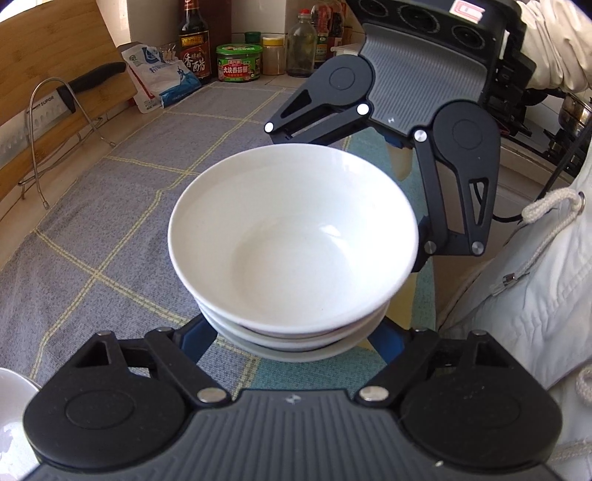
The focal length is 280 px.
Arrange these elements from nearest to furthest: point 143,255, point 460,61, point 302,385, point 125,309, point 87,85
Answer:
point 460,61
point 302,385
point 125,309
point 143,255
point 87,85

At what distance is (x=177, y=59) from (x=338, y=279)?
57.5 centimetres

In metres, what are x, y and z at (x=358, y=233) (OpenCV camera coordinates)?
(0.035, -0.008, 0.146)

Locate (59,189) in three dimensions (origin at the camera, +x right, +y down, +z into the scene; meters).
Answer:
(-0.316, -0.080, 0.266)

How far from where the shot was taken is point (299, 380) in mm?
156

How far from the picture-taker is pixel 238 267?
14.3 centimetres

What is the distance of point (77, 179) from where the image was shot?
0.278 meters

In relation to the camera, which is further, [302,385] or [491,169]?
[302,385]

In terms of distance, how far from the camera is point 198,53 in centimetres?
45.1

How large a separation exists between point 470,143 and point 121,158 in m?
0.386

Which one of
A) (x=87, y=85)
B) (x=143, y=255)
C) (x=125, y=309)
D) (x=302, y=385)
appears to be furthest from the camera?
(x=87, y=85)

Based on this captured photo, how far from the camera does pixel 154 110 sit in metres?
0.422

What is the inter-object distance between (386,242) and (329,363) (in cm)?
8.8

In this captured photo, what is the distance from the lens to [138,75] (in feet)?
1.235

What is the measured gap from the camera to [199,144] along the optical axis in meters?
0.328

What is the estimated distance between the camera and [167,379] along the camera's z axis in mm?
68

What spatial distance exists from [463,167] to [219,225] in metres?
0.135

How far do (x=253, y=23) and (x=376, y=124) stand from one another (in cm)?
62.3

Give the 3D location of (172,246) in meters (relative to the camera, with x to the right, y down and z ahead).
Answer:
(-0.048, -0.001, 0.104)

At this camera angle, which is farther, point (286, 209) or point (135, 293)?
point (135, 293)

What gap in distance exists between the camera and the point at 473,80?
0.354ft

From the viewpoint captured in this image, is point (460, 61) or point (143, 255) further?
point (143, 255)

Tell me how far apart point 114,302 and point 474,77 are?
28.5 cm
